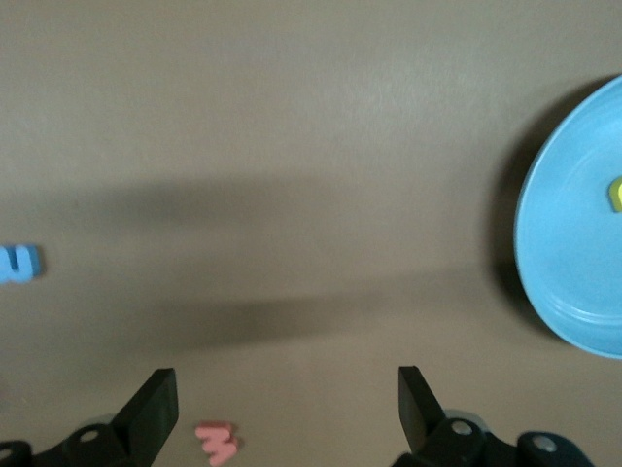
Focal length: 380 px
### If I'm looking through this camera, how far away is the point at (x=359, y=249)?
About 26.1 cm.

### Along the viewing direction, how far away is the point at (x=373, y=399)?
About 28.8 cm.

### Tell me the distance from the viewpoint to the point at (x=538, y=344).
About 28.3 cm.

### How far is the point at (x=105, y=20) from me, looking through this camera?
About 22.3 cm.

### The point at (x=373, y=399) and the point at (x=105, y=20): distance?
About 31.3 cm.

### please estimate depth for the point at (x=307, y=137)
About 24.3 cm.

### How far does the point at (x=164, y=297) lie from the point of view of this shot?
About 26.3 cm.

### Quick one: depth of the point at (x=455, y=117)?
About 24.4 cm.

